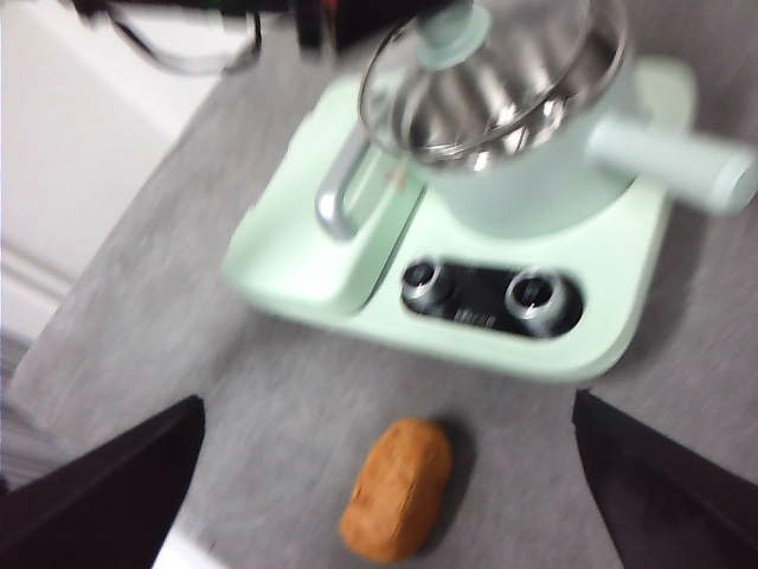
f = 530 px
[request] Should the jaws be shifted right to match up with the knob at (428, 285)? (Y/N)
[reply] Y.
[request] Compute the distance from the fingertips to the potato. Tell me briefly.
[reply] Distance from the fingertips to the potato: 230 millimeters.
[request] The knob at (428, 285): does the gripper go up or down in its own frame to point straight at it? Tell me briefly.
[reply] It's down in the gripper's frame.
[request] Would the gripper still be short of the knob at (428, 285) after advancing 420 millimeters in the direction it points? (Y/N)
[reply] N.
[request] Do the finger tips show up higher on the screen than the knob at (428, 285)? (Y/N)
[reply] N.
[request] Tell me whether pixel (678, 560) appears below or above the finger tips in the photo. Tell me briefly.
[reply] Pixel (678, 560) appears below the finger tips in the photo.
